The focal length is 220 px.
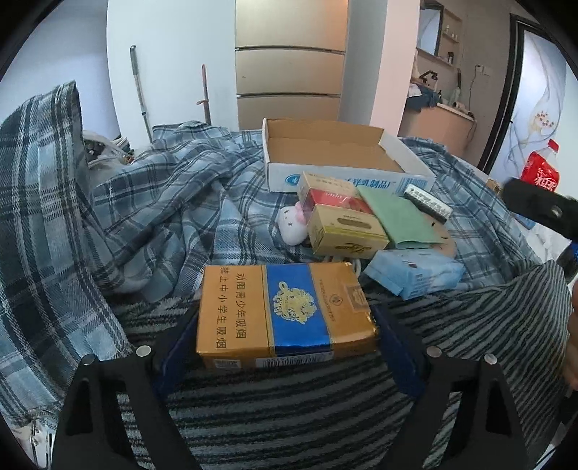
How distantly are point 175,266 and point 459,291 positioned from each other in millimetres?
255

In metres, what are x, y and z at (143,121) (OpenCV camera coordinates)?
(-1.060, -0.891, 1.171)

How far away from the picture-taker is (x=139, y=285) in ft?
0.435

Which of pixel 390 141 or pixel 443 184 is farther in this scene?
pixel 390 141

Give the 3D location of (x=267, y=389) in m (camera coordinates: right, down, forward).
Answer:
(-0.010, 0.069, 0.089)

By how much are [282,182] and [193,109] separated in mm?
1477

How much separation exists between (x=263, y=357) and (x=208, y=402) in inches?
1.45

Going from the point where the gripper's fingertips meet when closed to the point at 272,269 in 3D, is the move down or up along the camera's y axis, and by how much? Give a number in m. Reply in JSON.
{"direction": "up", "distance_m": 0.021}

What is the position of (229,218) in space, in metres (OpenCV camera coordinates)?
(-0.055, -0.024, 0.200)

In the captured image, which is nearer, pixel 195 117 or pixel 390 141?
pixel 390 141

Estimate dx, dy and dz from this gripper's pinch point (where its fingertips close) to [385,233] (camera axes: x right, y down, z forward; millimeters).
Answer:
(76, -43, 32)

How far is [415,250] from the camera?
15.9cm

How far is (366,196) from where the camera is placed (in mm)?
189

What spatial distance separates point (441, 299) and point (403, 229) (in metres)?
0.069

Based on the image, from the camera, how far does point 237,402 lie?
3.22 inches

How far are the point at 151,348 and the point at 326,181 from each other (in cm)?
18.6

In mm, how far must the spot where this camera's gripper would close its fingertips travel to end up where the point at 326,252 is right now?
47

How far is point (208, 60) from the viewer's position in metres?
1.009

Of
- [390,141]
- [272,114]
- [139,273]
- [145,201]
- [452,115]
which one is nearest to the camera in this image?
[139,273]

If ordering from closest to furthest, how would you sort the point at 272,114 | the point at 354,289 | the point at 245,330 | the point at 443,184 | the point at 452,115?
the point at 245,330
the point at 354,289
the point at 443,184
the point at 272,114
the point at 452,115

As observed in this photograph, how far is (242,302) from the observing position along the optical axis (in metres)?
0.101

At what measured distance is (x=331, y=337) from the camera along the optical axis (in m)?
0.091

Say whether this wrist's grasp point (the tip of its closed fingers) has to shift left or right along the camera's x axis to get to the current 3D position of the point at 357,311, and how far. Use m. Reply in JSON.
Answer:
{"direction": "right", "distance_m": 0.034}

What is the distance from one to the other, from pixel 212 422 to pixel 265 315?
60 mm

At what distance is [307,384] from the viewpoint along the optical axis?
93 mm

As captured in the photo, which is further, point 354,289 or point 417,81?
point 417,81

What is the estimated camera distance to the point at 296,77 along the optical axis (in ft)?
2.760
